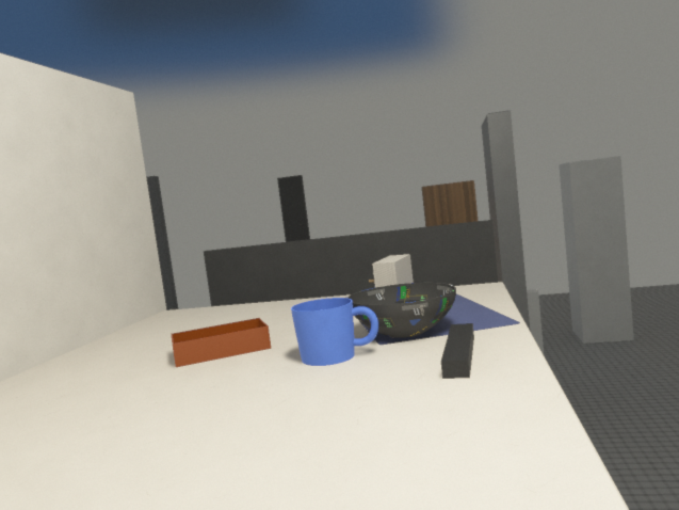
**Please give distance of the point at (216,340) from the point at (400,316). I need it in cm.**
27.4

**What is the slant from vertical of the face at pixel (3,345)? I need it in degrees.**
0

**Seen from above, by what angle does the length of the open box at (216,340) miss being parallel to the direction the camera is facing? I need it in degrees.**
72

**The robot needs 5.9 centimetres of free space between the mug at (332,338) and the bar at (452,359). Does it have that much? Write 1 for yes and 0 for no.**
1

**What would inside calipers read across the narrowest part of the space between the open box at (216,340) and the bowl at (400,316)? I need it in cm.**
12.5

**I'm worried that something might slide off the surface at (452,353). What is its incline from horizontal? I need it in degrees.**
0

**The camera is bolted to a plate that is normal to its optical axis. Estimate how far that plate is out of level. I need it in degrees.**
84

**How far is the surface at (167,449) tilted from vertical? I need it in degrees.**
90

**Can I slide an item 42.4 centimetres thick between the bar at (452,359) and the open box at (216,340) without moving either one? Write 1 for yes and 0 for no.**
0

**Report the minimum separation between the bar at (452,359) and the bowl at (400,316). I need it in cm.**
1.9

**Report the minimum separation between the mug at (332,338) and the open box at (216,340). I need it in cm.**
8.4

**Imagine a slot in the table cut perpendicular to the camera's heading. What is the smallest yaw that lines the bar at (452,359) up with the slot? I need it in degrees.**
75

